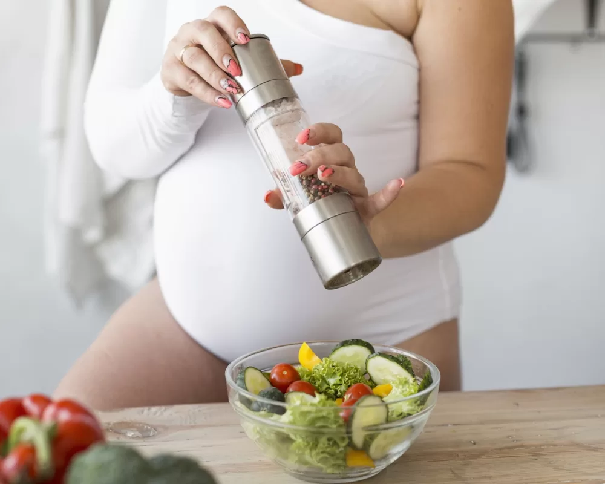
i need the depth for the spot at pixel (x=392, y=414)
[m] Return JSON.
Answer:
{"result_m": 0.757}
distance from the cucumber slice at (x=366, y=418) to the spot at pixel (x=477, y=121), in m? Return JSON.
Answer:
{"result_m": 0.449}
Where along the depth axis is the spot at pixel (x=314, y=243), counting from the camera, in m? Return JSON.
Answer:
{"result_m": 0.823}
